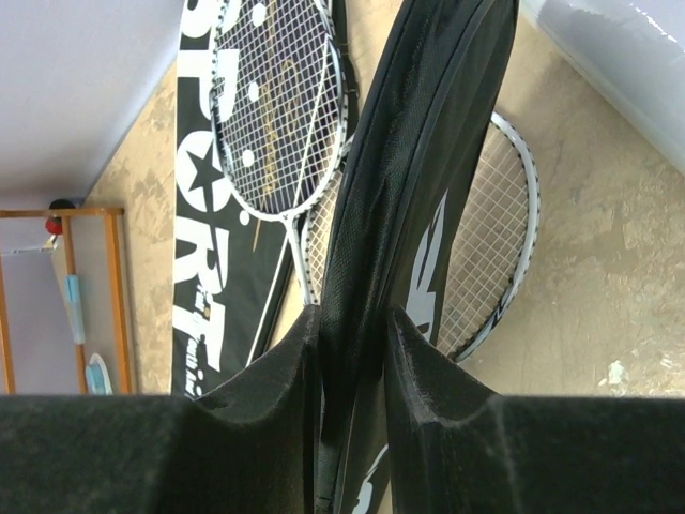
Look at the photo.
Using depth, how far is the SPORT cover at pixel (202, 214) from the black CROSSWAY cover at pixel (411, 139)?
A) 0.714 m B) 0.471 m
B) 0.471 m
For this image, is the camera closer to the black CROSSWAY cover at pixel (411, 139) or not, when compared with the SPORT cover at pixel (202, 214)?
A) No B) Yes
B) Yes
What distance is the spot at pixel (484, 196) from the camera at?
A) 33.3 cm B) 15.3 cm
A) 33.3 cm
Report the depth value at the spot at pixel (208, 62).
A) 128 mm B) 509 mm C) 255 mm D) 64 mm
B) 509 mm
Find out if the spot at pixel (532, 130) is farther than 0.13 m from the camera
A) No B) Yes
B) Yes
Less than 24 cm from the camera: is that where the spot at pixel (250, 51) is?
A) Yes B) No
B) No
